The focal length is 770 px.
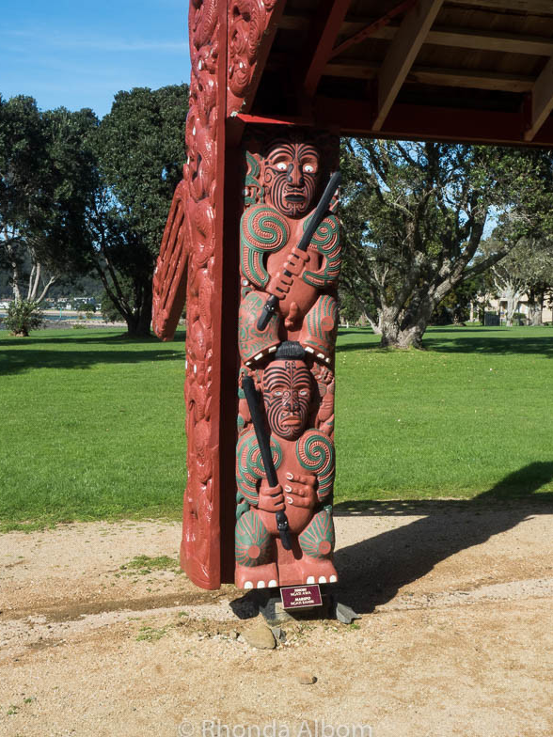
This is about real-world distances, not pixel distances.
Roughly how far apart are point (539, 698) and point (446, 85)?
12.4 feet

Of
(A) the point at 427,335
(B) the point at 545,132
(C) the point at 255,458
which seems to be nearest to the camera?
(C) the point at 255,458

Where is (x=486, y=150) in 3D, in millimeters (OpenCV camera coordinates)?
(5953, -6166, 21914)

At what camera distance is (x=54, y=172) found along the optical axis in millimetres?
31286

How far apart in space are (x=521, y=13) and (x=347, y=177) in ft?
65.9

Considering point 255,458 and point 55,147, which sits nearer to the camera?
point 255,458

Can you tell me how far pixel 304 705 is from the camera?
3733 mm

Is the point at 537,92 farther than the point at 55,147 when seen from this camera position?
No

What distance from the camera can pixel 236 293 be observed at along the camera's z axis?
4.83m

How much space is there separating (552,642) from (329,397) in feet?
6.21

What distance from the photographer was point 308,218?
4590 millimetres

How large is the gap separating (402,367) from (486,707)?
61.4 ft

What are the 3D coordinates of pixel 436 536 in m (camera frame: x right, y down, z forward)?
(1.39, 1.45, 6.69)

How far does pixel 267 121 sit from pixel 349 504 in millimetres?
4820

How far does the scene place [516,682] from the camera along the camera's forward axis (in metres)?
3.94

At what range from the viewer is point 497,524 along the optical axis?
7088mm

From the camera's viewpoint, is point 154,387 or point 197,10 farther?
point 154,387

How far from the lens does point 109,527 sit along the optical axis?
7.34m

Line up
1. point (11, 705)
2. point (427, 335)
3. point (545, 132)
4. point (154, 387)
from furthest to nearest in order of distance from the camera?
point (427, 335) > point (154, 387) > point (545, 132) > point (11, 705)

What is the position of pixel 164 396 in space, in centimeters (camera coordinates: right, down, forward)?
(-256, 63, 1759)

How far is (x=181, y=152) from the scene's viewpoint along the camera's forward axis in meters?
33.5

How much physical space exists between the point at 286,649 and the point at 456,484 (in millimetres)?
5238

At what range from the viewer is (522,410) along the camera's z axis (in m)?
15.2
